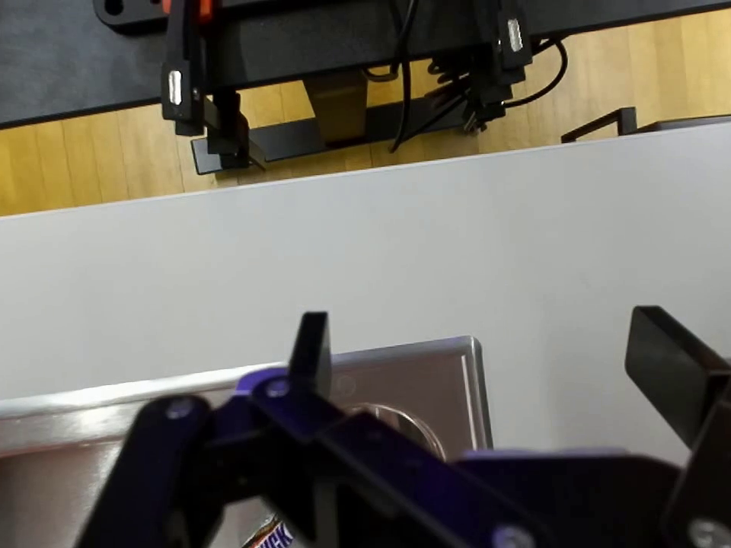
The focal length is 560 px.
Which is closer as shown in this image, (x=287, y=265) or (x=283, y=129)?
(x=287, y=265)

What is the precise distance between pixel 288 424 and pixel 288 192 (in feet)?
0.846

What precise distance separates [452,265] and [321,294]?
3.31 inches

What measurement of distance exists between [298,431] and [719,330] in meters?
0.344

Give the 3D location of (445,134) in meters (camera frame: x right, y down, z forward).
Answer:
(0.169, -0.296, 1.172)

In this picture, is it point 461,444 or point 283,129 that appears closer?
point 461,444

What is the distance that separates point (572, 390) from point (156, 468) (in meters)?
0.313

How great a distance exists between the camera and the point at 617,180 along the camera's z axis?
0.341m

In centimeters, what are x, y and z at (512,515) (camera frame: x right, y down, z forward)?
(1.9, 3.1, 7.2)

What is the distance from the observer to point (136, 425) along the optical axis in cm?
10.4

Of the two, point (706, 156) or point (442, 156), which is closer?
point (706, 156)

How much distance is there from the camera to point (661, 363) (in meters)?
0.139

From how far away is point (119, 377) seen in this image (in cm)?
35.3

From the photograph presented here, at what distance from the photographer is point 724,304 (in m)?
0.348

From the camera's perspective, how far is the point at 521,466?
0.299 ft

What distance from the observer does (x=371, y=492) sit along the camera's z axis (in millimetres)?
82

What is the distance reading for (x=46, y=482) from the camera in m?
0.459

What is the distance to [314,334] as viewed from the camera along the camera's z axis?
0.141 meters

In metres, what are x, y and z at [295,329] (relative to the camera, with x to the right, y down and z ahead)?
(-0.044, 0.035, 0.351)

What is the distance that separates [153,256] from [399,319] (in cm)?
15.8

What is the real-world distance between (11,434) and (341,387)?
0.206 meters
